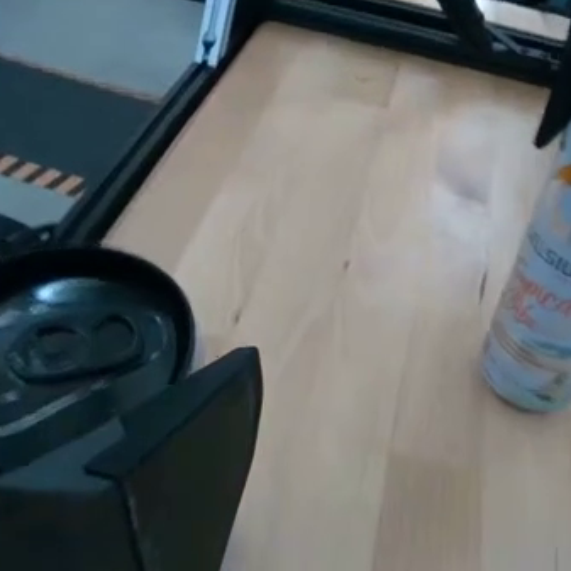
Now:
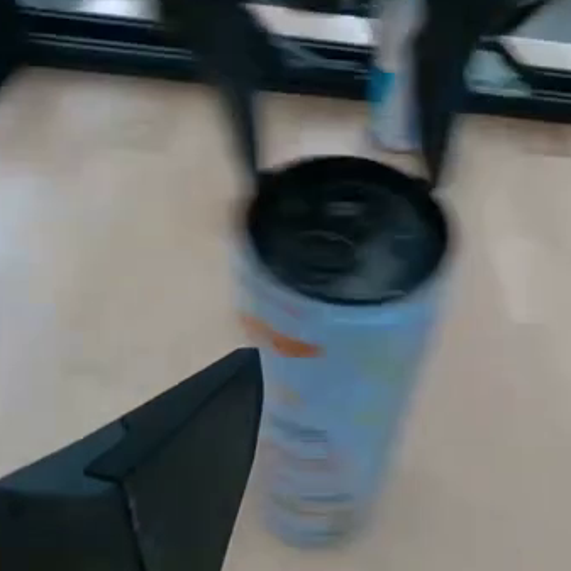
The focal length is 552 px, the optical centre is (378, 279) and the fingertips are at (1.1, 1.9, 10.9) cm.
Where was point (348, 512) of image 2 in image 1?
[566, 375]
